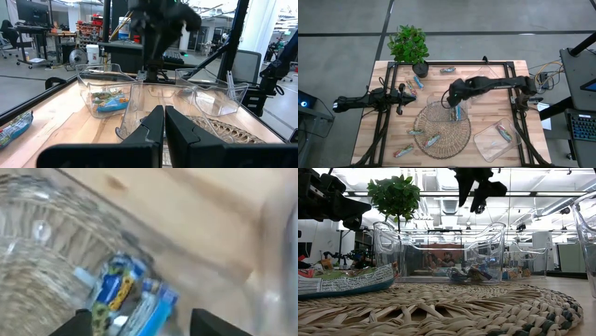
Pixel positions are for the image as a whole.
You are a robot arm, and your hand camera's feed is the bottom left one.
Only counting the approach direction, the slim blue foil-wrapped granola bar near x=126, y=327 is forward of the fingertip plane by 13.4 cm.
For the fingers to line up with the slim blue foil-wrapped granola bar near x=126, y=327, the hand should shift 0.5 cm to the left.
